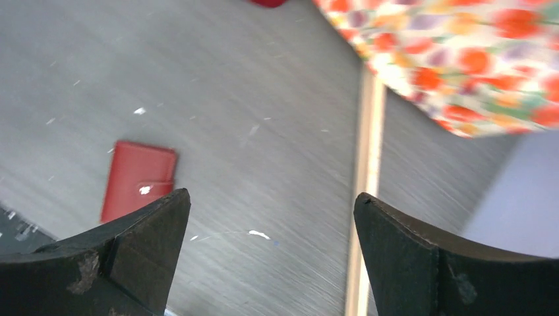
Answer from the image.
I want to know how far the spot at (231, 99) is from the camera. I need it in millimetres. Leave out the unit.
396

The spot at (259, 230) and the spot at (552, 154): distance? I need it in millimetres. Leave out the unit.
478

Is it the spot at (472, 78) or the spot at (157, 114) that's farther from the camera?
spot at (157, 114)

